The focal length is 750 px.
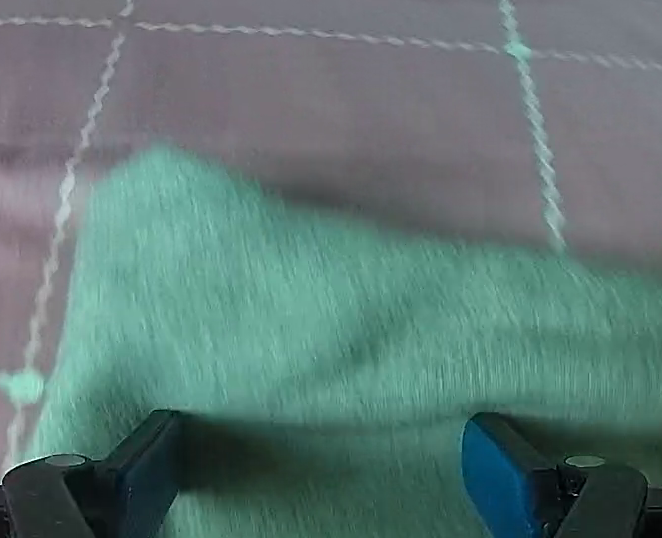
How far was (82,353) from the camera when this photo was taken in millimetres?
135

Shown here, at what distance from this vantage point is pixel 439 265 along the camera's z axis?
0.148 metres

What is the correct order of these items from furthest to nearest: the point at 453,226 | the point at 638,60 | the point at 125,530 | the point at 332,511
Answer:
the point at 638,60, the point at 453,226, the point at 332,511, the point at 125,530

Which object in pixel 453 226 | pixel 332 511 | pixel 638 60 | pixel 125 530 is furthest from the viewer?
pixel 638 60

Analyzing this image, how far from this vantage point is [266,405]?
13.8 cm

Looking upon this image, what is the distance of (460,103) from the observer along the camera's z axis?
0.227m

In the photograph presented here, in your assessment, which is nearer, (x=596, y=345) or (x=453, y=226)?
(x=596, y=345)

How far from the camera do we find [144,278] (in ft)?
0.460

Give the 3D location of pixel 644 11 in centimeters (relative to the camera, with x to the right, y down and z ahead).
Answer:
(12.9, -10.4, 27.1)

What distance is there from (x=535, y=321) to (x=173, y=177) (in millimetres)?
79

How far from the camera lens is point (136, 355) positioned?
137 mm

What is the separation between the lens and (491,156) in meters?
0.216

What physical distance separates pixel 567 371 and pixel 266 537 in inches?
2.65

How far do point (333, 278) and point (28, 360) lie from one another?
2.85 inches

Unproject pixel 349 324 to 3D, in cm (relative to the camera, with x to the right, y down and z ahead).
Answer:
(0.4, 1.1, 14.3)

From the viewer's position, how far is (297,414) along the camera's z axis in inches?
5.46

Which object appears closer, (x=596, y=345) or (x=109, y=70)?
(x=596, y=345)

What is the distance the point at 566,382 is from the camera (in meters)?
0.142

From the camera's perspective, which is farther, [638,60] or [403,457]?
[638,60]

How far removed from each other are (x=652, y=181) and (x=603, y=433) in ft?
0.367

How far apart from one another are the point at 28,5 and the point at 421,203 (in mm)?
152

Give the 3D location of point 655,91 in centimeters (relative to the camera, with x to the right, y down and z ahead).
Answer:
(11.8, -6.3, 24.4)

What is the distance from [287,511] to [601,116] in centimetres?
16.9
